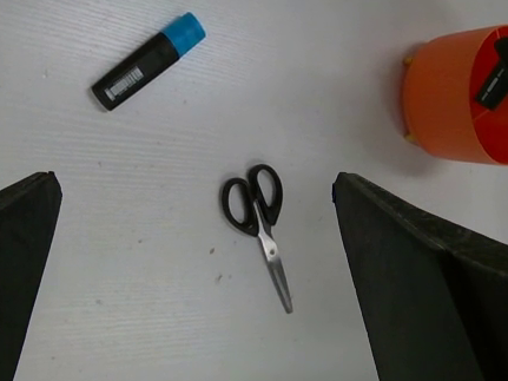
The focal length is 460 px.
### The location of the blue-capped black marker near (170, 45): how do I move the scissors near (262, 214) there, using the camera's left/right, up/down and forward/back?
8.1 centimeters to the left, then 14.7 centimeters up, then 6.3 centimeters back

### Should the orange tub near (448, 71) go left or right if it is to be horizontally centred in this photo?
left

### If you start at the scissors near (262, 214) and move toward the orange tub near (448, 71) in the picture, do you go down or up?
up

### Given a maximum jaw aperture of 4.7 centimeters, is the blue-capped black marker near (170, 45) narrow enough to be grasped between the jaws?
yes

